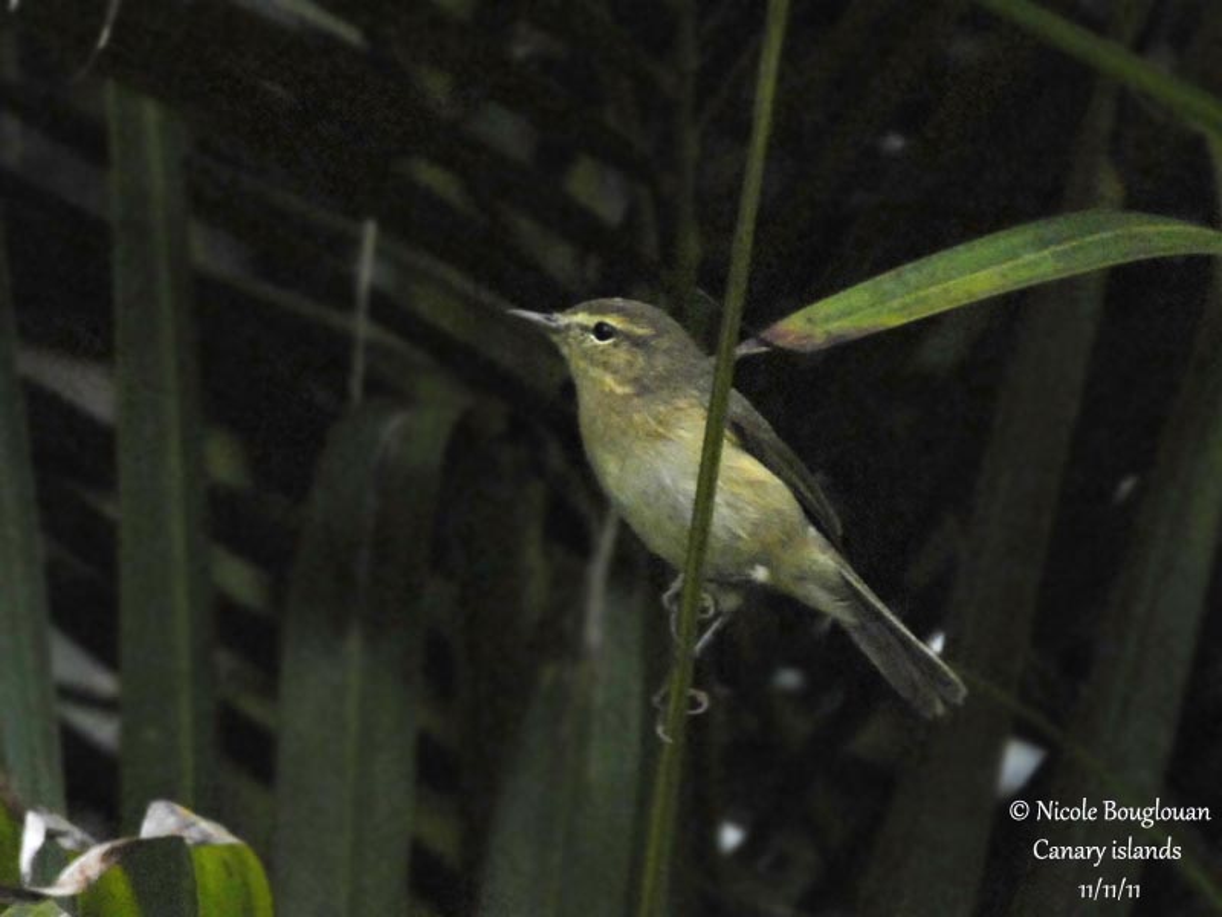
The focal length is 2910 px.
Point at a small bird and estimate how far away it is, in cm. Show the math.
Location: (750, 489)
Edges: (515, 309), (943, 709)
Size in the image = sqrt((943 - 515)**2 + (709 - 309)**2) = 586 px
Actual size ~ 10.5 cm
Depth = focal length * actual size / size in the image = 2910 * 10.5 / 586 = 52.1 cm
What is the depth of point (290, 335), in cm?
58.5
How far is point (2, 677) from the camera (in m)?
0.500
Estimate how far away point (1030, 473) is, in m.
0.503
